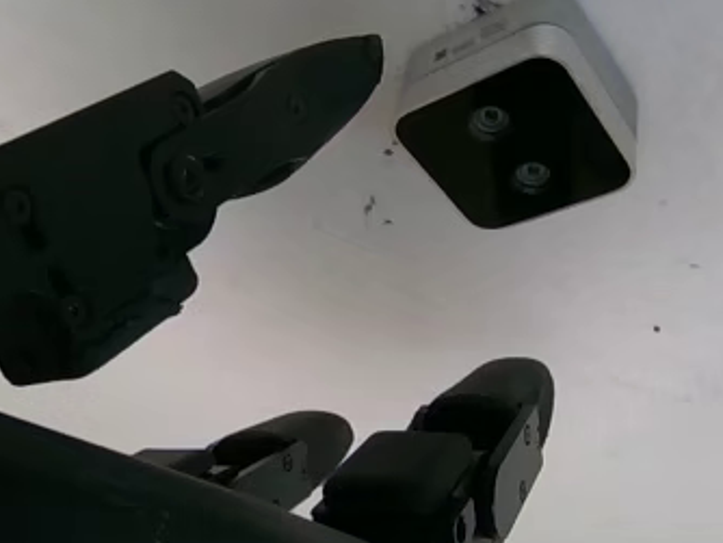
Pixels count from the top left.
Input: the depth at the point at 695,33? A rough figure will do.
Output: about 18 centimetres
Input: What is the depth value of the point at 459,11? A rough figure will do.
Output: about 19 centimetres
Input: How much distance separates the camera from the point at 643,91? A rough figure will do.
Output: about 20 centimetres
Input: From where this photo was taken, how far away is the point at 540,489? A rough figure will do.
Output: about 36 centimetres
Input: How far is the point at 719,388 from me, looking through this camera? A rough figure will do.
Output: about 27 centimetres
